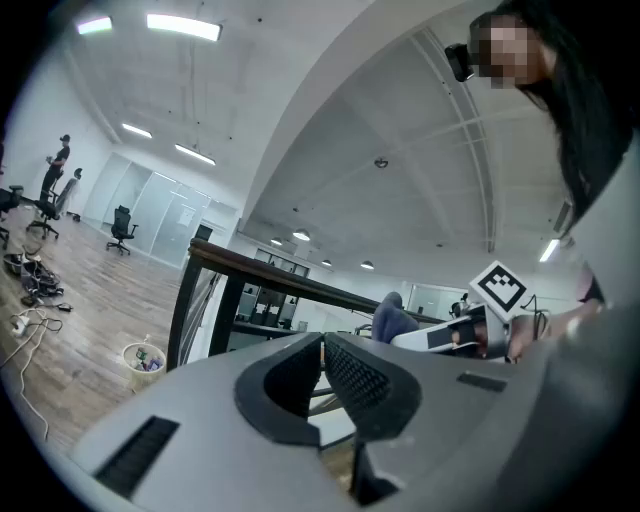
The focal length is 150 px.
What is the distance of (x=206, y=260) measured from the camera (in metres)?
0.447

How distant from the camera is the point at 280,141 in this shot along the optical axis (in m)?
1.405

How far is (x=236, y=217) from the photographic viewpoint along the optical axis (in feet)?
16.223

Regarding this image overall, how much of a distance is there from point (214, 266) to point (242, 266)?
0.332 feet

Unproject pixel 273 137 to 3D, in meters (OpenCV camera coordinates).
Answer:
(-0.545, -1.305, 1.363)

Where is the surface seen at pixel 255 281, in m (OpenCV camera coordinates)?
(-0.256, 0.096, 0.539)

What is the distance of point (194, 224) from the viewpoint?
13.606 ft

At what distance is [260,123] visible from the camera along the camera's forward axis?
2865 mm

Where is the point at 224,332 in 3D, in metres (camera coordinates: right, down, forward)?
(-0.376, 0.292, 0.481)

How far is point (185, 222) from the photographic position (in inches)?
156.22

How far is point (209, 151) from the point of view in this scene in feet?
12.956

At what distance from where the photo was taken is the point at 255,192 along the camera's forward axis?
274.2cm

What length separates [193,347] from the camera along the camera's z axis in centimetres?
109.0

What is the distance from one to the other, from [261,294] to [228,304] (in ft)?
32.263

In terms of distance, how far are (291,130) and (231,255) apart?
1.461 metres
